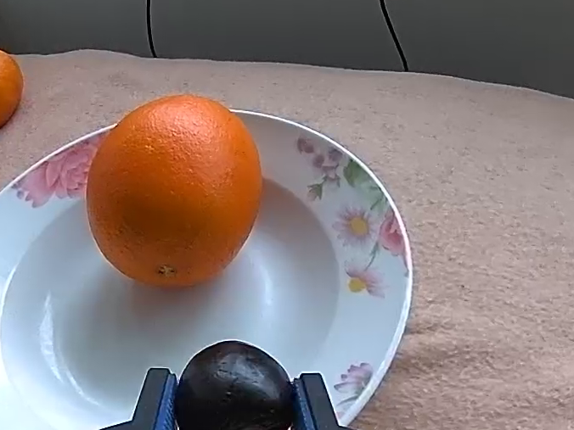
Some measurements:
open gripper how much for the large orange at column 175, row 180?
6.2 cm
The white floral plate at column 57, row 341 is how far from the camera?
19.5 cm
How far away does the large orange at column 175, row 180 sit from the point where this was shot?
16.5 cm
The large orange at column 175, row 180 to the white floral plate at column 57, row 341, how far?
8.2 cm
